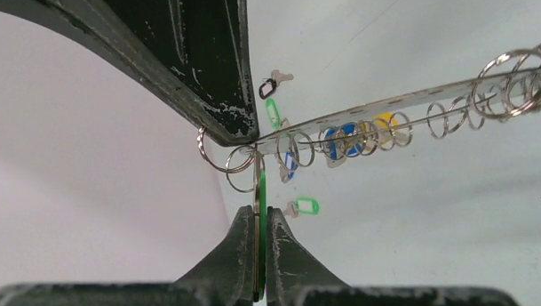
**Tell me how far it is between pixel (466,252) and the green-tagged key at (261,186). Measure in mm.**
312 mm

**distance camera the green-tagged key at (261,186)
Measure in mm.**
147 mm

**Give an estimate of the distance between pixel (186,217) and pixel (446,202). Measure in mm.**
502 mm

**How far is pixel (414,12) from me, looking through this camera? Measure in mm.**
389 mm

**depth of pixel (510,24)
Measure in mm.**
320 mm

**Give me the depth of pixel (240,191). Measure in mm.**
702 mm

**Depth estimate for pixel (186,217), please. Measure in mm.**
744 mm

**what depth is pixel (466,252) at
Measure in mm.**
373 mm

